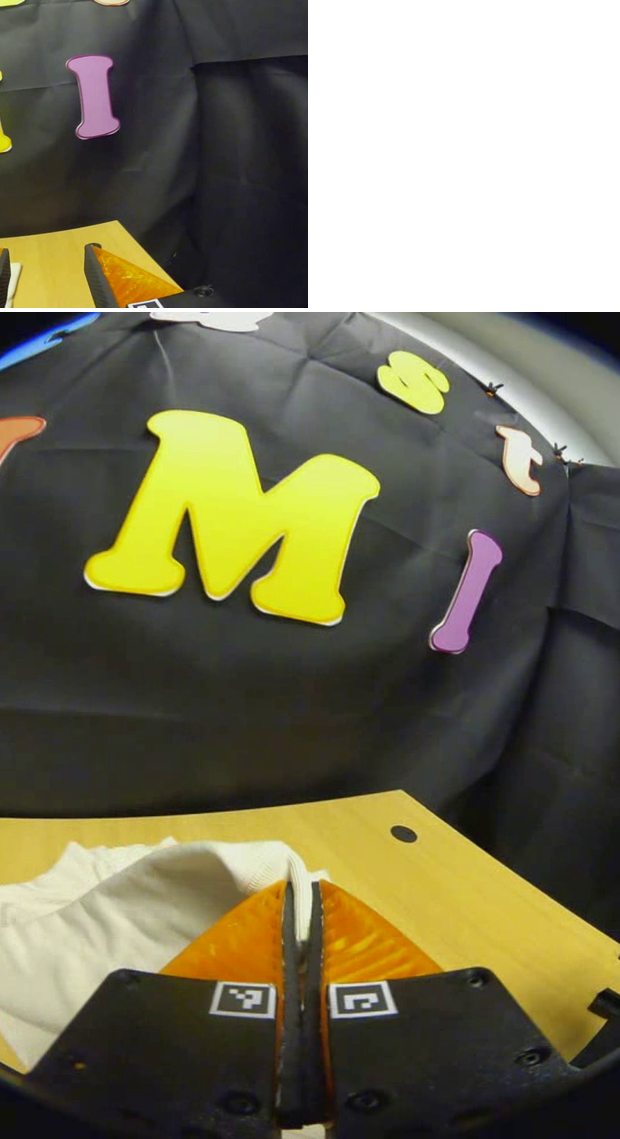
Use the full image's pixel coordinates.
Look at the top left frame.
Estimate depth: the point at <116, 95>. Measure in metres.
0.759 metres
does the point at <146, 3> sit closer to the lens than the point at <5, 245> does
nope
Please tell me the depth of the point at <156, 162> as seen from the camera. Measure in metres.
0.880 metres
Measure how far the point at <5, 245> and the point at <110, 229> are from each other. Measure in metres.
0.379 metres
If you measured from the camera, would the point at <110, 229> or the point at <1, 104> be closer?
the point at <1, 104>
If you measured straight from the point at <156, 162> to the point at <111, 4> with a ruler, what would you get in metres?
0.746 metres
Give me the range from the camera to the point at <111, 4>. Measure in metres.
0.718 metres
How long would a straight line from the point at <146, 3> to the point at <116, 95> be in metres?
0.526 metres
